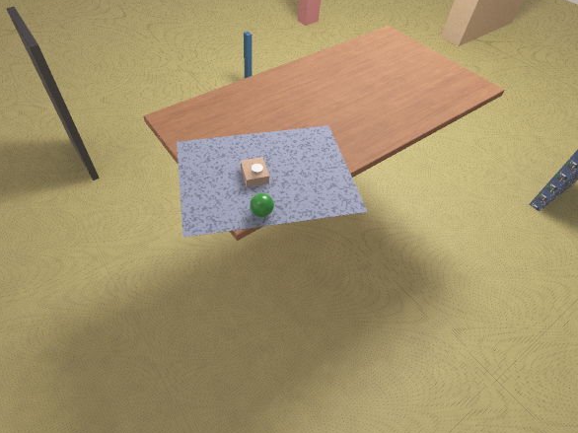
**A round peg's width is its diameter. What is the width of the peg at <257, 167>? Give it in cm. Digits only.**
3.4

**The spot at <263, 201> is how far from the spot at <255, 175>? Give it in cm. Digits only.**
13.3

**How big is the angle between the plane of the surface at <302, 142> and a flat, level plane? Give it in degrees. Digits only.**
0

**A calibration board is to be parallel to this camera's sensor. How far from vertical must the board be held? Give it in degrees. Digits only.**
52

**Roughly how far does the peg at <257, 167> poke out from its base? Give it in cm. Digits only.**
1.3

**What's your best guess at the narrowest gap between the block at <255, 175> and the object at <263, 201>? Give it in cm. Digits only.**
6.9

